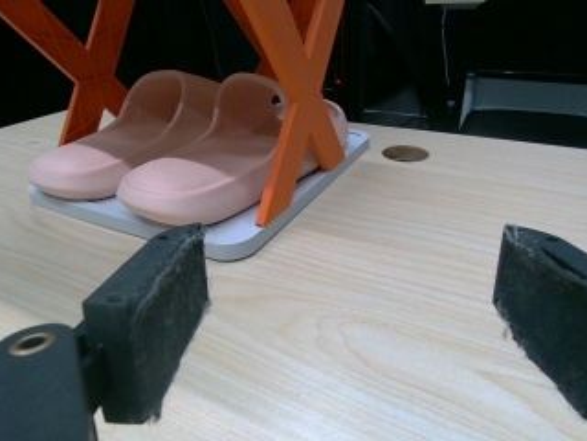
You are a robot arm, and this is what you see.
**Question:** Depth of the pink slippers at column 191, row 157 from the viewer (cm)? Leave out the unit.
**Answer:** 30.9

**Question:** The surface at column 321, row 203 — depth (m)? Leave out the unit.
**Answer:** 0.333

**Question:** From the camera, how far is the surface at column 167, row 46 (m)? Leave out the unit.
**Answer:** 1.576

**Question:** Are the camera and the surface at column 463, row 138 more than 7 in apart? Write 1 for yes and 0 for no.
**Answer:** 1

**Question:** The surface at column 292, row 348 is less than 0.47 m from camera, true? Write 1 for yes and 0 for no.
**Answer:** 1

